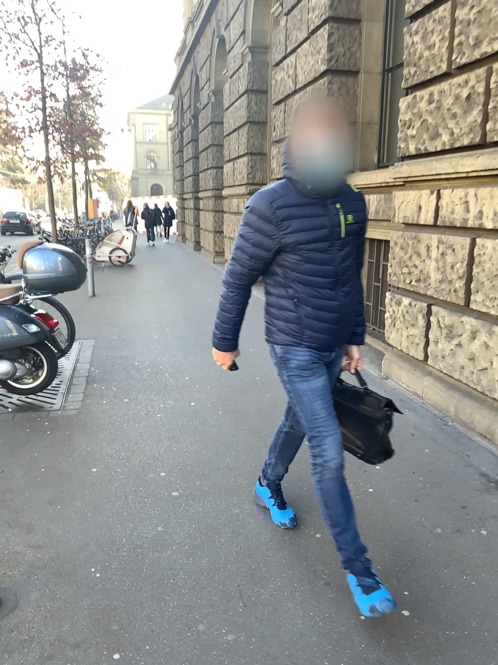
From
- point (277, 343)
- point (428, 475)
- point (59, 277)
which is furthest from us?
point (59, 277)

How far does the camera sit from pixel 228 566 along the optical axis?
2242 mm

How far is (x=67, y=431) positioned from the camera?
3.57 metres

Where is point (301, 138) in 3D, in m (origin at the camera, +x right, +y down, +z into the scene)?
(0.18, -0.65, 1.91)

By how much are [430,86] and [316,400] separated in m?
2.79

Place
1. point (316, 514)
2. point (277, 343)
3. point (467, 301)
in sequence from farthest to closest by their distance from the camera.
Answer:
point (467, 301) > point (316, 514) > point (277, 343)

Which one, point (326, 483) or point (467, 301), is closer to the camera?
point (326, 483)

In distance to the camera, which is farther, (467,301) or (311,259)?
(467,301)

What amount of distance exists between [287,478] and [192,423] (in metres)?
0.95

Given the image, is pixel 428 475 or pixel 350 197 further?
pixel 428 475

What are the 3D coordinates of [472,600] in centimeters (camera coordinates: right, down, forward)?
(84, 103, 207)

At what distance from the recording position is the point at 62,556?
7.54ft

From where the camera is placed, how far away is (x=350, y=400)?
2.41m

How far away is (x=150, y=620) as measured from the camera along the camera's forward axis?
76.9 inches

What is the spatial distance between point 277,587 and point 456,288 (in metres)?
2.38

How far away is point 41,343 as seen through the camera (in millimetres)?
4117

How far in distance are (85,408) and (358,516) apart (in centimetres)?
219

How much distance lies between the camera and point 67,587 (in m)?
2.11

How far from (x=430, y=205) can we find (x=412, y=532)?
2.36 metres

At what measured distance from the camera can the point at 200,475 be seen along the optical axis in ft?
9.82

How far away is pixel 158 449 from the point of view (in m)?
3.30

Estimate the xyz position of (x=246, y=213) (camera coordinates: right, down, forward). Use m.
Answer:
(-0.01, -0.42, 2.04)

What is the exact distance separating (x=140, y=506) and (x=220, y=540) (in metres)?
0.49
